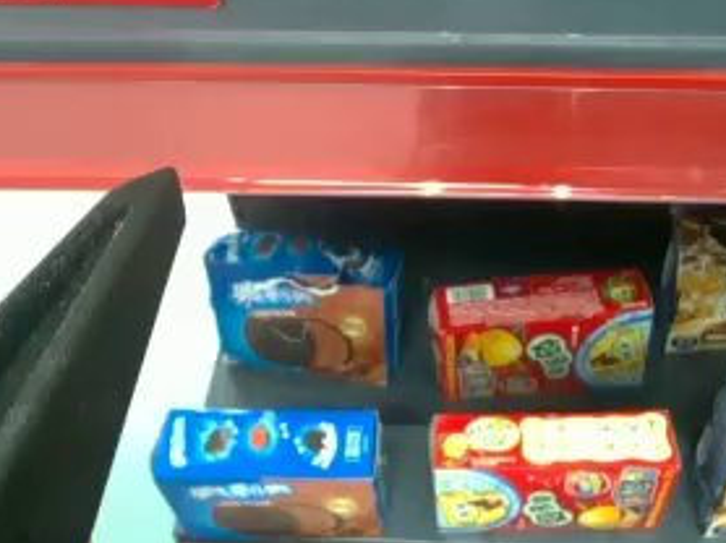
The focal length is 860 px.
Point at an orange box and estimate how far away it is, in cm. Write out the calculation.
Position in the image: (536, 471)
Endpoints: (434, 472), (680, 469)
Size in the image = sqrt((680 - 434)**2 + (472 - 469)**2) = 246 px
True size ~ 15.6 cm
Depth = focal length * true size / size in the image = 860 * 15.6 / 246 = 54.5 cm
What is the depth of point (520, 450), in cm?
55.0
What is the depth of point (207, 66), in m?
0.27
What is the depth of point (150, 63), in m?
0.27
